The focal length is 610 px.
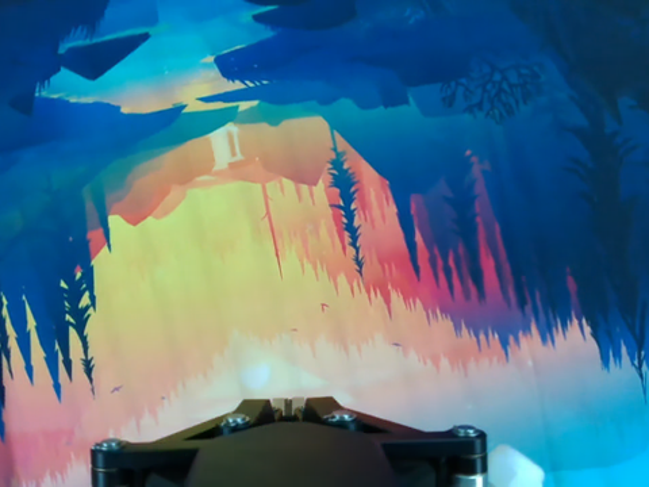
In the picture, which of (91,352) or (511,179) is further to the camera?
(511,179)

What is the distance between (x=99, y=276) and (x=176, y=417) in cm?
11.8

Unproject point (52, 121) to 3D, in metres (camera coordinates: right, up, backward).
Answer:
(-0.201, 0.090, -0.444)

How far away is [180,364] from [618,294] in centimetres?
33.0

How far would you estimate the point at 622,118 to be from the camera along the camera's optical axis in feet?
1.560

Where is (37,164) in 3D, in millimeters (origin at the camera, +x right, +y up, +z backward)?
(-211, 58, -442)

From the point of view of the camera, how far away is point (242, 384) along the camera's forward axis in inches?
17.58

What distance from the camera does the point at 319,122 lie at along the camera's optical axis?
460 millimetres

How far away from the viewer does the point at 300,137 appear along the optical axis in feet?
1.504

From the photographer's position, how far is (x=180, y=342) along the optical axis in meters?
0.444

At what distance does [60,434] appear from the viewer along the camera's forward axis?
434mm

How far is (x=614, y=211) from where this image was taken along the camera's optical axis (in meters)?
0.472

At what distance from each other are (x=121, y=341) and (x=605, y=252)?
36.6 cm

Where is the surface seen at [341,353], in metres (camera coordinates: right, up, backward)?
(0.013, -0.082, -0.454)

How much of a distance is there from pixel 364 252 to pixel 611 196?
190 millimetres

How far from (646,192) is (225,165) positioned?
1.041 ft

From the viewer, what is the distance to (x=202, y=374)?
44.5 cm

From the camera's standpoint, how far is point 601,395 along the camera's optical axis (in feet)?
1.528

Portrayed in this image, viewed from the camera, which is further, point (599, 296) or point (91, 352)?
point (599, 296)

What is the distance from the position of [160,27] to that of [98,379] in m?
0.264

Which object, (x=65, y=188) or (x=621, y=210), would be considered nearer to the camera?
(x=65, y=188)
